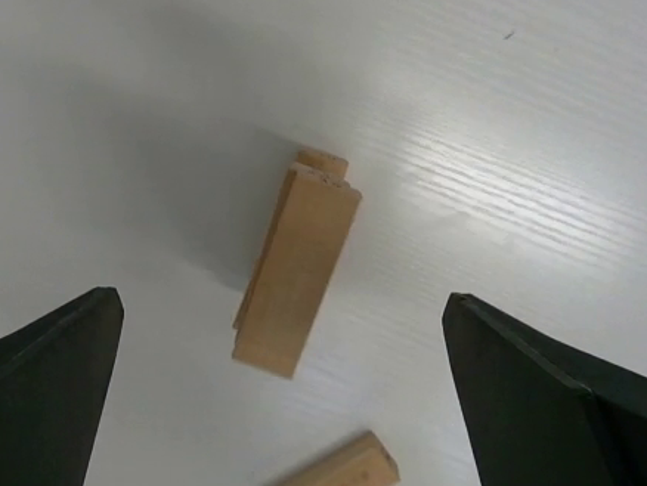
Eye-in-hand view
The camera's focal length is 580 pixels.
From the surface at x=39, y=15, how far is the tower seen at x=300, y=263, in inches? About 7.2 inches.
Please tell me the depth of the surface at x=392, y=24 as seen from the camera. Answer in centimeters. About 26.2 centimeters.
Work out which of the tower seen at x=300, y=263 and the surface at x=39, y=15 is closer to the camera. The tower seen at x=300, y=263.
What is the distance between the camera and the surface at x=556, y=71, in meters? About 0.267 meters.
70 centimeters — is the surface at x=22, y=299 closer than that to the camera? Yes.
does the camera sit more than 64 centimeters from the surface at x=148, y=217 No.
